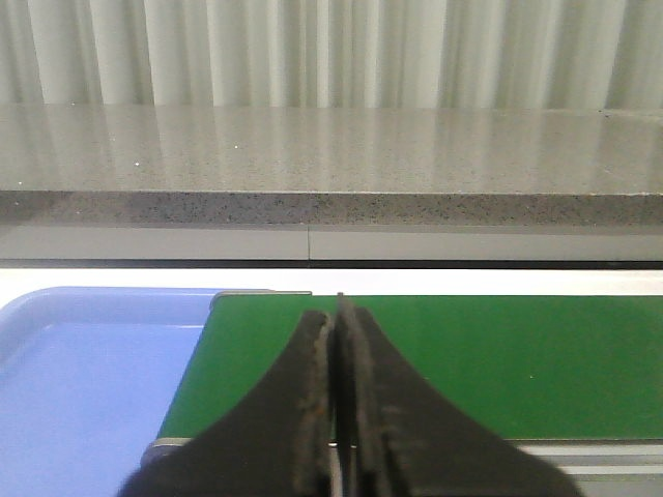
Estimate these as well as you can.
The spot at (x=123, y=58) and the spot at (x=64, y=209): distance, in cm? Tell me briefly.
Answer:
Somewhere around 56.0 cm.
From the viewpoint of this shot, is the spot at (x=659, y=451) under 38 cm away? Write 1 for yes and 0 for no.
Answer:
1
What's the range from the camera to the spot at (x=120, y=323), in cm? Tell me briefly.
Answer:
Roughly 48.1 cm from the viewpoint.
what is distance of the spot at (x=335, y=65) to the camera
Use cm. Tell me briefly.
Answer:
About 104.1 cm from the camera.
Please verify whether the lens is less than 50 cm from the spot at (x=123, y=58). Write 1 for yes and 0 for no.
Answer:
0
Camera-to-spot at (x=64, y=209) range, in cm? Tell me briefly.
Answer:
Looks like 57.7 cm.
Is the spot at (x=434, y=243) less than 120 cm away from where the picture was taken? Write 1 for yes and 0 for no.
Answer:
1
Measure how far the spot at (x=659, y=451) and the spot at (x=53, y=47) are from each other. Use cm. Tell me briefly.
Answer:
~113.8 cm
